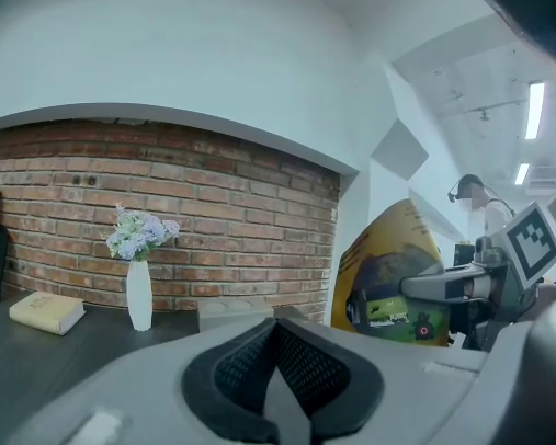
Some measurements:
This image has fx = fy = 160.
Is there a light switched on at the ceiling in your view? Yes, there are bright lights on the ceiling at the right.
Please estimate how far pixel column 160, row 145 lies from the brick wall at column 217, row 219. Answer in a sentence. It's about 34.4cm.
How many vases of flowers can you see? One
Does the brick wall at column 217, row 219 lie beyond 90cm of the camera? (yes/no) No
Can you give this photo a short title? Robot gripper in a brick-walled room
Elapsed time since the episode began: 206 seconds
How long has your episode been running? 206 seconds
